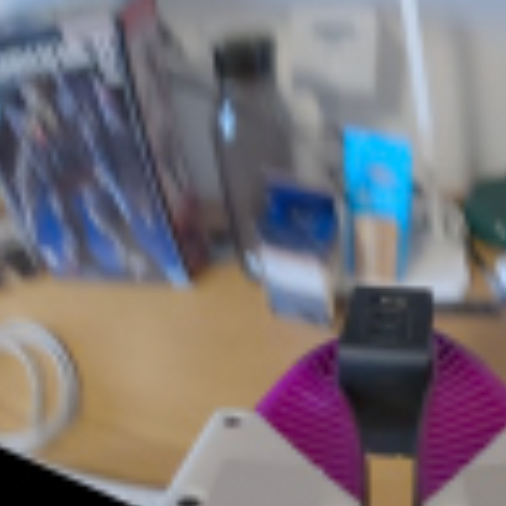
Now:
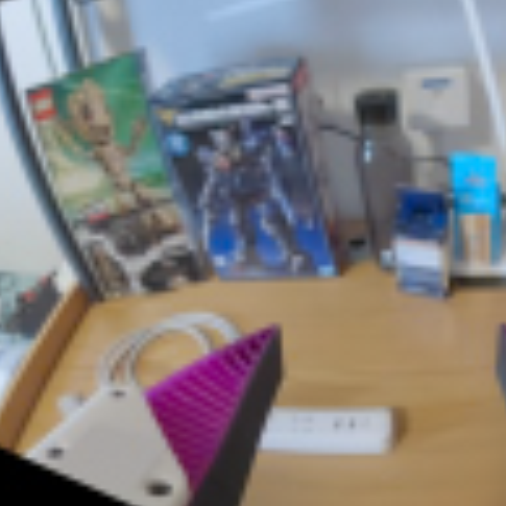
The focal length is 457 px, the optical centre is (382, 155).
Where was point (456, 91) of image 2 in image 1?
[361, 46]
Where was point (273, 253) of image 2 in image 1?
[108, 252]
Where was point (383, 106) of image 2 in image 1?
[251, 58]
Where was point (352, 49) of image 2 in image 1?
out of view
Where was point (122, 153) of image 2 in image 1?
out of view
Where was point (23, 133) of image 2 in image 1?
out of view
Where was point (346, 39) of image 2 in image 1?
out of view
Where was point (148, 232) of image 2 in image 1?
out of view
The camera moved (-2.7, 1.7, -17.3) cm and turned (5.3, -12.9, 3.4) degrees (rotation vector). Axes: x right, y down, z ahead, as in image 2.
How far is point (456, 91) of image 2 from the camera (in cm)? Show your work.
Same point in image 1: (361, 46)
Lens distortion: small
Corrected for the turn = (361, 46) rotated by (-5.3, 12.9, -3.4) degrees = (459, 87)
Disparity in y = 87 − 91 = -4 px, too small to triangulate
Depth ≈ 63.6 cm
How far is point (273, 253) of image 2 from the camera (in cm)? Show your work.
Same point in image 1: (108, 252)
Lens distortion: too large to triangulate
Depth ≈ 61.9 cm
